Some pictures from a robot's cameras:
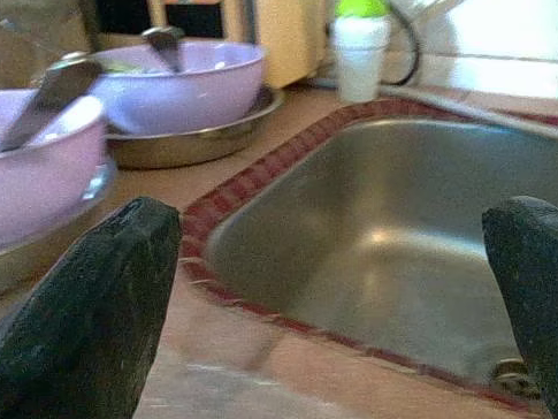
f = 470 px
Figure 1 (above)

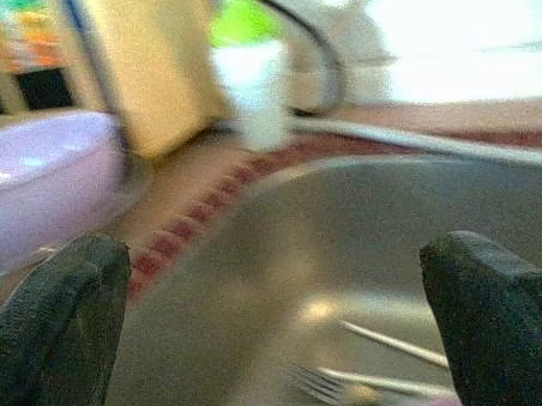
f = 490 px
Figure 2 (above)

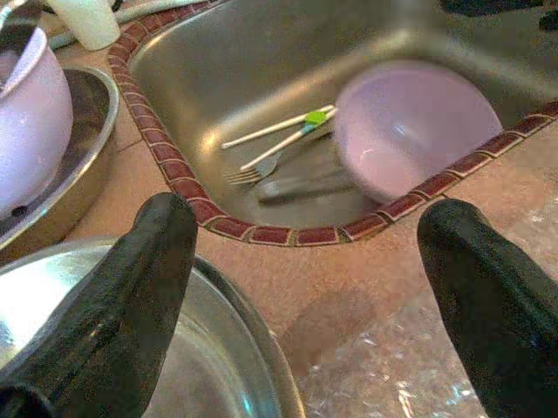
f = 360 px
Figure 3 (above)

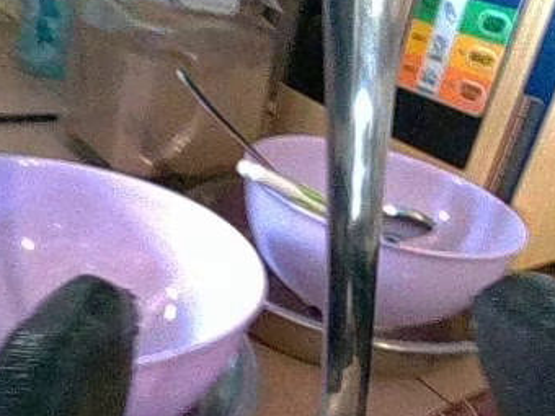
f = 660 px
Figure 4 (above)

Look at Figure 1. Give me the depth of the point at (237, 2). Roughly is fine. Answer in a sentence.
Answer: It's 404 millimetres away.
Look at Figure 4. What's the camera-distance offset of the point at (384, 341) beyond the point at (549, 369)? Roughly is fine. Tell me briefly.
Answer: By about 193 millimetres.
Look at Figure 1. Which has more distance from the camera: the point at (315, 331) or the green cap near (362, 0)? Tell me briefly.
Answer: The green cap near (362, 0).
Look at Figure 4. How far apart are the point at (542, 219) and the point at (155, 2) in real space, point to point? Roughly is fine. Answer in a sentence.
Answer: I get 257 millimetres.
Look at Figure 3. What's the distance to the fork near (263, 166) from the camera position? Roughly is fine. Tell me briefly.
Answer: Roughly 408 millimetres from the viewpoint.
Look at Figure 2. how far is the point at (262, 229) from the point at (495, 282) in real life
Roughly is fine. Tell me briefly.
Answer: roughly 286 millimetres
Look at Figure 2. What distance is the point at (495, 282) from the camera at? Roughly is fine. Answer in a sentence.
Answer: It's roughly 78 millimetres from the lens.
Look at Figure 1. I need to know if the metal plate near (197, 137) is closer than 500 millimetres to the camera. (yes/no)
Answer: Yes.
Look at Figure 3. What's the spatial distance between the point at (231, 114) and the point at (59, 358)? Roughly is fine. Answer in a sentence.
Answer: The distance is about 409 millimetres.
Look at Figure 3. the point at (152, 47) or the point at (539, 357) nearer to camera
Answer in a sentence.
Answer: I'd say the point at (539, 357).
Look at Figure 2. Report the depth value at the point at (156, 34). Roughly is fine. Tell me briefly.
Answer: 355 millimetres, roughly.
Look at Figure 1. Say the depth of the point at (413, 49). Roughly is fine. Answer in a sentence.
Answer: It's about 487 millimetres away.
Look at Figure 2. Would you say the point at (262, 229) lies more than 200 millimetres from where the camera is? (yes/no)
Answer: Yes.
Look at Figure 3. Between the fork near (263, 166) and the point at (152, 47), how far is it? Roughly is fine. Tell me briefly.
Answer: Estimated: 164 millimetres.
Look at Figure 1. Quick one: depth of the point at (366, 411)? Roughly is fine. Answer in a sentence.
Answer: That's 146 millimetres.
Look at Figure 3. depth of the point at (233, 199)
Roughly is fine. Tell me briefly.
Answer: Roughly 370 millimetres from the viewpoint.
